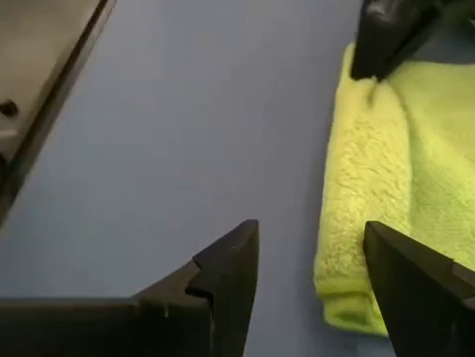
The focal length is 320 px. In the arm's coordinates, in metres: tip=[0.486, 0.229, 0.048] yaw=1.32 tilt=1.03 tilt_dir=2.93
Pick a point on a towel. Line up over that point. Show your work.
Towel: at (446, 174)
Where the gripper would land: (309, 275)
Gap right in the image ≈ 0.073 m
Gap up in the image ≈ 0.053 m
Image right, in the arm's axes = (cos(yaw), sin(yaw)) = (cos(1.32), sin(1.32)) = (0.248, 0.969)
Image up, in the arm's axes = (-sin(yaw), cos(yaw)) = (-0.969, 0.248)
Move = gap right × image right + gap up × image up = 0.073 × (0.248, 0.969) + 0.053 × (-0.969, 0.248) = (-0.033, 0.084) m
Target = tip + move = (0.486, 0.229) + (-0.033, 0.084) = (0.453, 0.313) m
Distance to move = √((-0.033)² + 0.084²) = 0.090 m
Lined up already (within 0.02 m)? 0.090 ≥ 0.02, so no
